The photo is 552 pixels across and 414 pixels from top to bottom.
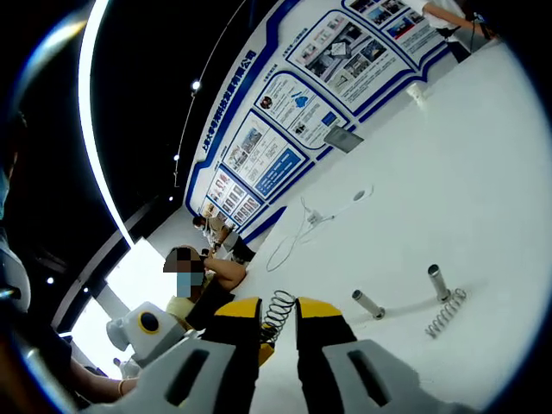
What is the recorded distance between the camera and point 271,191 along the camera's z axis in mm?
3020

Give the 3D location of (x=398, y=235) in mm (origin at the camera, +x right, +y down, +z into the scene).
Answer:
(191, 35, 243)

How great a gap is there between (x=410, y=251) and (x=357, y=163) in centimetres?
58.0

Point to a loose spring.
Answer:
(446, 313)

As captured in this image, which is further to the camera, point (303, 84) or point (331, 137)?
point (303, 84)

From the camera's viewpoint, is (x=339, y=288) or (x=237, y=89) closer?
(x=339, y=288)

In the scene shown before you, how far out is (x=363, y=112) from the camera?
1.641m

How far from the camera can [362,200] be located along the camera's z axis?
0.435 metres

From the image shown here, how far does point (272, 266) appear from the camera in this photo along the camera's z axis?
0.628 metres

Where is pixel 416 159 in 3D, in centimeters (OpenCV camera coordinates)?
(32.3, -12.8, 32.4)

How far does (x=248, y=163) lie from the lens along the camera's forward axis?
9.209 ft

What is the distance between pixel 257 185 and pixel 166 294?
3339 mm

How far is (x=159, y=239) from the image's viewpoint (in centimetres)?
394.2

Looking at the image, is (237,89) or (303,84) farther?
(237,89)

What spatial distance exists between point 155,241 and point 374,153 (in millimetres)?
4902

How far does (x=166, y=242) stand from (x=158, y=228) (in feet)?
1.520

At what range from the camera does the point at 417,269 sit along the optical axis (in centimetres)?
17.0

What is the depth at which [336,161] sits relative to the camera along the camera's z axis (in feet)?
7.201
